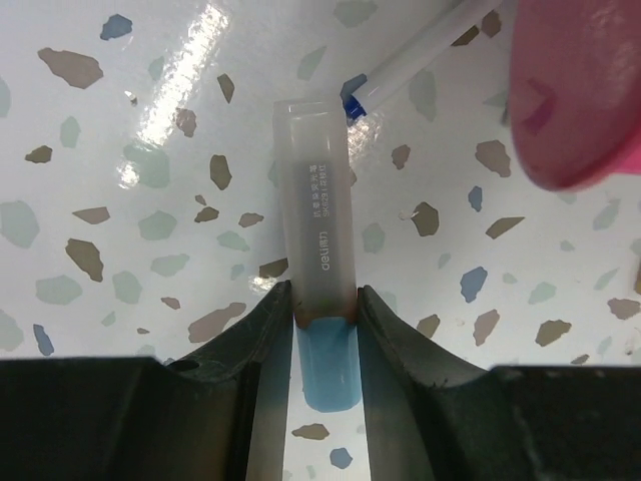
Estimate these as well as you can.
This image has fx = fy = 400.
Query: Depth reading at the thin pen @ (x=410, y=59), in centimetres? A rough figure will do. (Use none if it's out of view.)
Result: 15 cm.
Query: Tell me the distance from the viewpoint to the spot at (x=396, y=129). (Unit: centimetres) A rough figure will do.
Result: 16 cm.
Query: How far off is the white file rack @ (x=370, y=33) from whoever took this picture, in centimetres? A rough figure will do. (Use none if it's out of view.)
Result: none
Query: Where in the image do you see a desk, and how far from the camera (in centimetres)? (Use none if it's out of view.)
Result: (x=120, y=200), 16 cm
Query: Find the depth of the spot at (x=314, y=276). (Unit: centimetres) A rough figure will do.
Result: 14 cm.
